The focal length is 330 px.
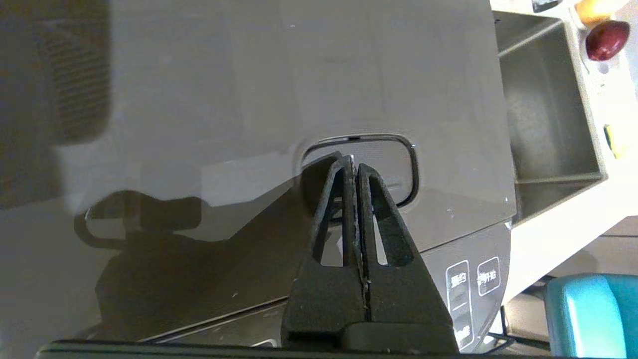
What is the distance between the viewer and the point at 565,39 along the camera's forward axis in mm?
742

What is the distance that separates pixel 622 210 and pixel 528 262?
390mm

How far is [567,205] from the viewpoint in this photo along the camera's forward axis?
610 mm

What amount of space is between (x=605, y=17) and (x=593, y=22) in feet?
0.073

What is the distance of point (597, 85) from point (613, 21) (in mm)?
140

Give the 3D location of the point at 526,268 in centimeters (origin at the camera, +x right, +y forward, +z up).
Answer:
(33.3, 51.9, -13.5)

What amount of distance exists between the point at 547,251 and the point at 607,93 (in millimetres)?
507

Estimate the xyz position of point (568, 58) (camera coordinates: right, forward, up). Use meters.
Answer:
(0.582, 0.750, 0.296)

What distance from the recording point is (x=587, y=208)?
0.644 metres

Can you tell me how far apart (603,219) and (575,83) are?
324 mm

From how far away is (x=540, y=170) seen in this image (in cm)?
82.5

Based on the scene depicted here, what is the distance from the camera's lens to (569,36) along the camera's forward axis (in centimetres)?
74.4

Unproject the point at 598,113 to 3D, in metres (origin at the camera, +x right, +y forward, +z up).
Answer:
(0.647, 0.747, 0.165)

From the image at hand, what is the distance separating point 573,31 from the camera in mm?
754

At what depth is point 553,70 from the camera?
77.2 centimetres

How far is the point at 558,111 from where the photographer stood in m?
0.778

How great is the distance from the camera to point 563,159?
79.3cm
